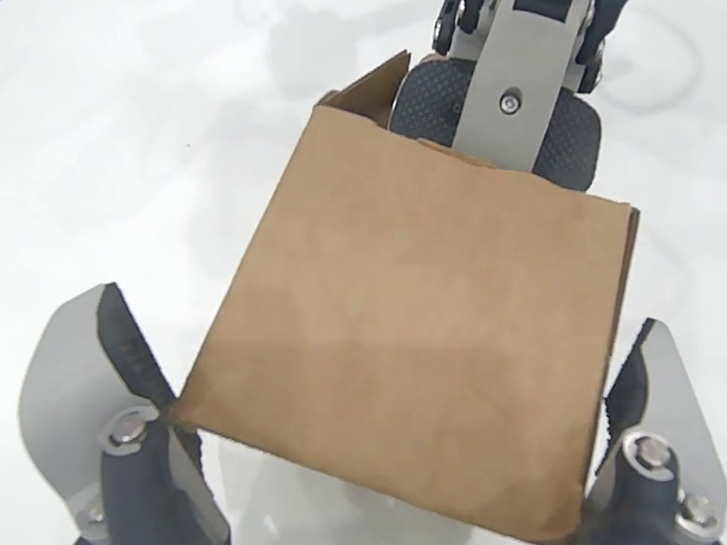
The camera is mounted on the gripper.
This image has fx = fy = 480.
Q: How far off is the brown carton from whoever took this picture?
a) 4.9 cm b) 9.9 cm
A: b) 9.9 cm
Q: Am I right that the brown carton is wider than 16 cm?
a) Yes b) No
A: b) No
